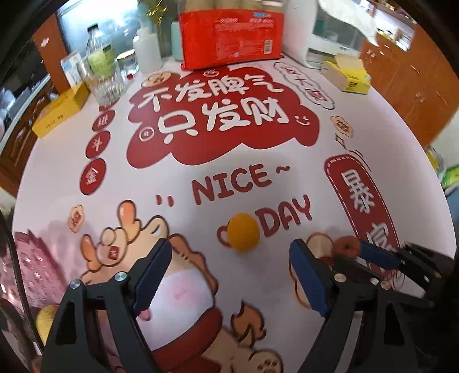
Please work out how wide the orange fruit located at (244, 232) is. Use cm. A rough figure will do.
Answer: 3
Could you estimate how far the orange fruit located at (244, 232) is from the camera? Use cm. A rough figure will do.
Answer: 16
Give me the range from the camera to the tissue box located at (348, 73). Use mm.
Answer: 299
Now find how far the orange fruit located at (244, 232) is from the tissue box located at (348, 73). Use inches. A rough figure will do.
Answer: 19
